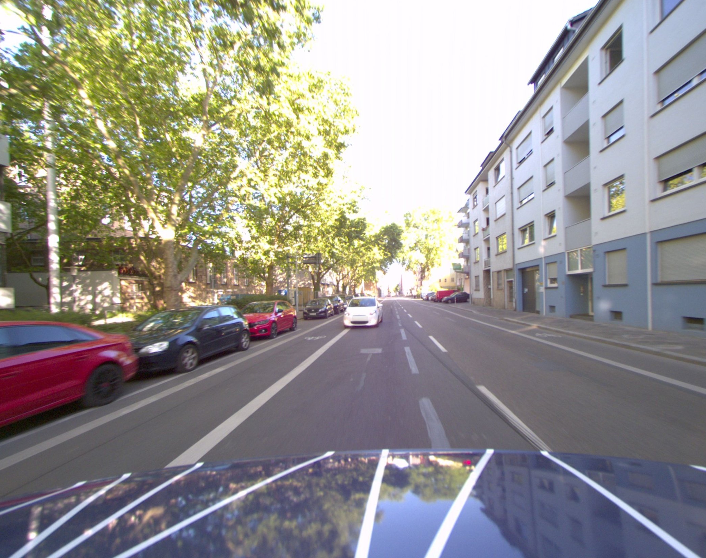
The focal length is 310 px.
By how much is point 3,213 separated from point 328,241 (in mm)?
20598

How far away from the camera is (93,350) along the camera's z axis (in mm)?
5275

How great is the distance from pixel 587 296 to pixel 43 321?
68.1ft

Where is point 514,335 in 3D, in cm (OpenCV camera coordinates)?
(641, 221, 1144)

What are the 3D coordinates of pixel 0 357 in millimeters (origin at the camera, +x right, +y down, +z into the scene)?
(-4183, 961, 4174)

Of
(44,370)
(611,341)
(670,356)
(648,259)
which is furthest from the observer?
(648,259)

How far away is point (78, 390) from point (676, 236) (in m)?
14.6

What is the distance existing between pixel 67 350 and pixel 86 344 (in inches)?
13.3

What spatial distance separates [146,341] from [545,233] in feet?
60.8

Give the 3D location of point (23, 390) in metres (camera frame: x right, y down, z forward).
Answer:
(-3.96, 1.37, 4.18)

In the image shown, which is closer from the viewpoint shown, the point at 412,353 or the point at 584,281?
the point at 412,353

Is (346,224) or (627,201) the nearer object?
(627,201)

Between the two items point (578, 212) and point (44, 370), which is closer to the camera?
point (44, 370)

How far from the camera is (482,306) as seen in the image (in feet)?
94.2

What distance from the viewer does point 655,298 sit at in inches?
360

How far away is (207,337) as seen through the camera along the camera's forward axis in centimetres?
801

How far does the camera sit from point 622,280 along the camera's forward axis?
1083 centimetres

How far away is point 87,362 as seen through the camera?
5.04 meters

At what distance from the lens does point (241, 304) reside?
70.7 feet

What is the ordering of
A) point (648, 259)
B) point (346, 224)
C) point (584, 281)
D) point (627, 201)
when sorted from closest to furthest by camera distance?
point (648, 259) → point (627, 201) → point (584, 281) → point (346, 224)

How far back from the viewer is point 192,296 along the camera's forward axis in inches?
1563

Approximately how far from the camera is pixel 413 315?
2168 cm

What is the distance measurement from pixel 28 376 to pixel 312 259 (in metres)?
26.3
